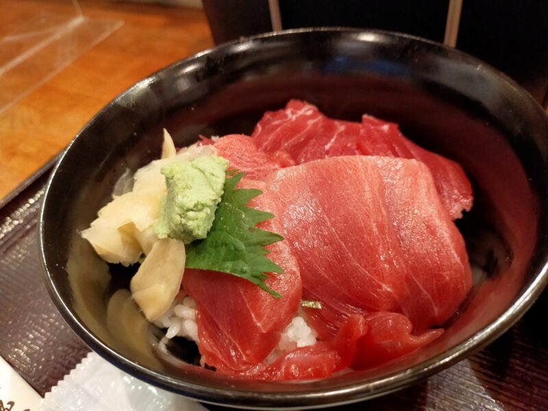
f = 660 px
> In this picture, how far from the camera is the shiso leaf located at (237, 238)?
7.9 in
> How far off is the red tuna belly cut located at (370, 240) from whoever took this picture?
8.1 in
